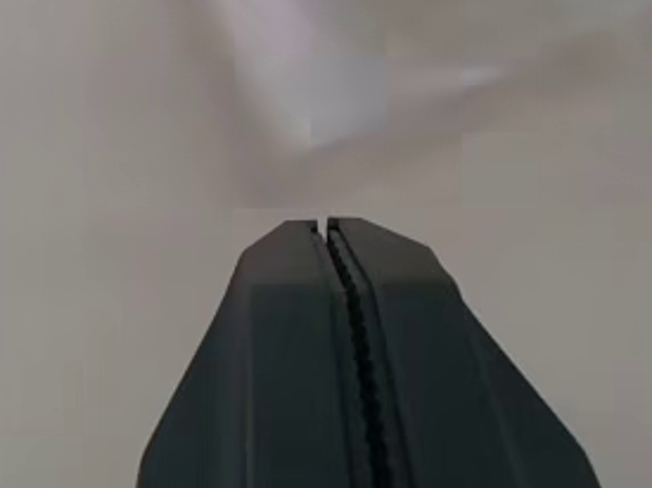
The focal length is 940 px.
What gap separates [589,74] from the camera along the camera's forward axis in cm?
21.1

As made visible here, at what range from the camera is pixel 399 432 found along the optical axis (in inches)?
2.60

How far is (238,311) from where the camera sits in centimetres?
7.7

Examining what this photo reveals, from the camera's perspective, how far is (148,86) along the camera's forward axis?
0.769 ft

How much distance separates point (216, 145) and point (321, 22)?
45mm

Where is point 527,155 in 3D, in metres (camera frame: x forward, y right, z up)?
(0.202, 0.042, 0.019)

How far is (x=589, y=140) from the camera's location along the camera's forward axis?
7.93 inches

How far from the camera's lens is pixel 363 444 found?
68 mm

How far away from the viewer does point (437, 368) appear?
7.0 centimetres

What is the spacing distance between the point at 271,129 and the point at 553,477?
0.530 ft

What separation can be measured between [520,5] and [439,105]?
36 mm

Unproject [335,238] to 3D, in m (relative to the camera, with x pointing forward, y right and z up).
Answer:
(0.086, 0.001, 0.001)

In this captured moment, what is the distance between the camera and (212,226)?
0.205 meters

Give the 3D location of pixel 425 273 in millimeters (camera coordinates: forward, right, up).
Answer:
(79, 8, -2)

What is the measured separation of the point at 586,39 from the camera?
21.7 cm
